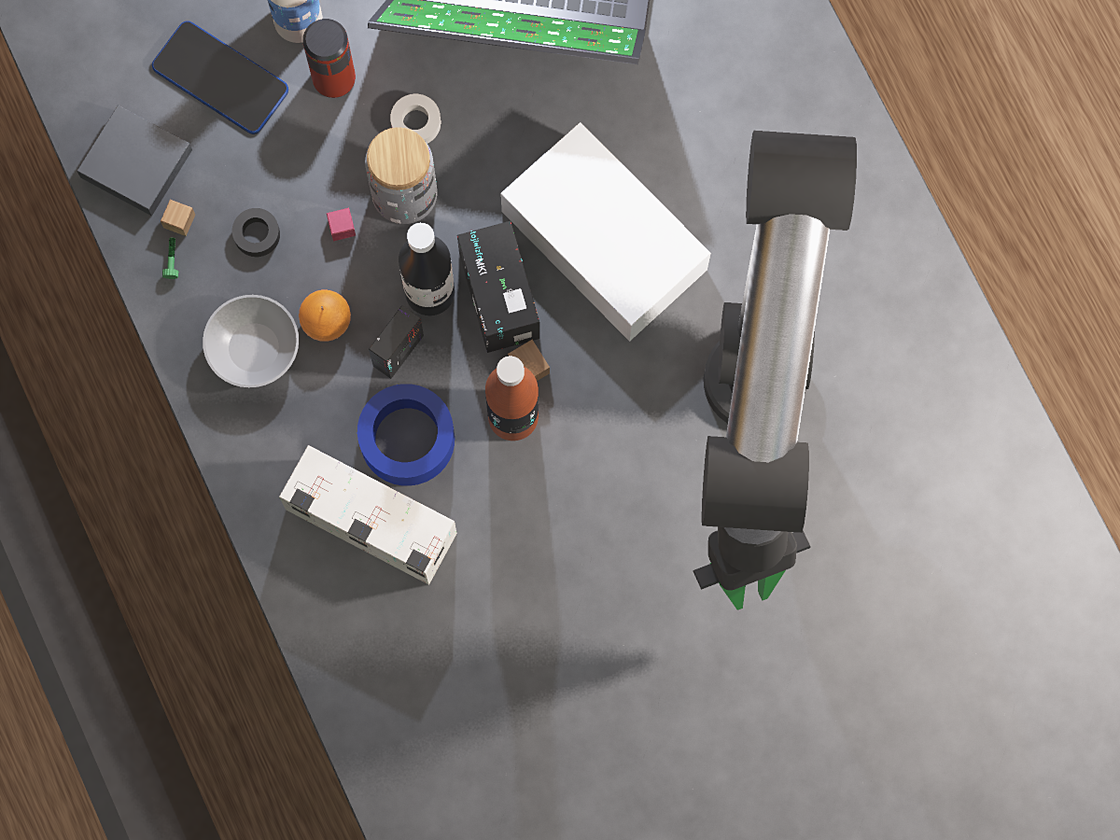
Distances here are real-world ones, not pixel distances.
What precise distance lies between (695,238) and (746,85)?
0.240 metres

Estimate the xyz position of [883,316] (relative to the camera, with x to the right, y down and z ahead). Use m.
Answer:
(0.388, -0.124, 3.117)

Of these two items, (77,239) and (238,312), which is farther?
(77,239)

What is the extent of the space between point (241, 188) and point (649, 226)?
0.502 m

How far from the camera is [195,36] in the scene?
3.185m

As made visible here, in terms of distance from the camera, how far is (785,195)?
2535 millimetres

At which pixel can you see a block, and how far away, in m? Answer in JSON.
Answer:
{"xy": [532, 359], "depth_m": 3.072}

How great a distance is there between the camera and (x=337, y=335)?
3075mm

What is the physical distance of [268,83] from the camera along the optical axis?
10.405ft

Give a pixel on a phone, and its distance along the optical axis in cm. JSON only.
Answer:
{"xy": [220, 77], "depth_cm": 317.3}

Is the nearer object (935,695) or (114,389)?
(935,695)

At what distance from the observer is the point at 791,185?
2533mm

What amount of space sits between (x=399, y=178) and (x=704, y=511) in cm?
63.7

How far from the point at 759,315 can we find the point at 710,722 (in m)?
0.629

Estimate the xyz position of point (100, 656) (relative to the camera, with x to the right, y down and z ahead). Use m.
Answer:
(-0.553, 0.285, 3.125)

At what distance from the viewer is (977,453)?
3.081 metres

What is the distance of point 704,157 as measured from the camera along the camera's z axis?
316.1 cm

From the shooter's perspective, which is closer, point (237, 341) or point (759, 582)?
point (759, 582)

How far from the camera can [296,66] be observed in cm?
318.5
